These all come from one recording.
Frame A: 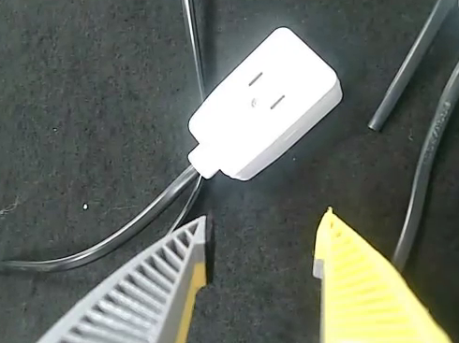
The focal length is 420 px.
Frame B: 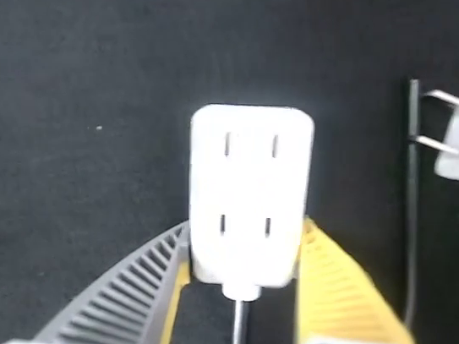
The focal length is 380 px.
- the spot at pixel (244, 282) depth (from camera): 107mm.
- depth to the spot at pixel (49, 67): 102mm.
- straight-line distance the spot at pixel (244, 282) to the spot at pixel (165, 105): 53mm.
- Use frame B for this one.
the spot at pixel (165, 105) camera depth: 104mm.
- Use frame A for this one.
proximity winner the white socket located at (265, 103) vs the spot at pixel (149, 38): The white socket located at (265, 103).
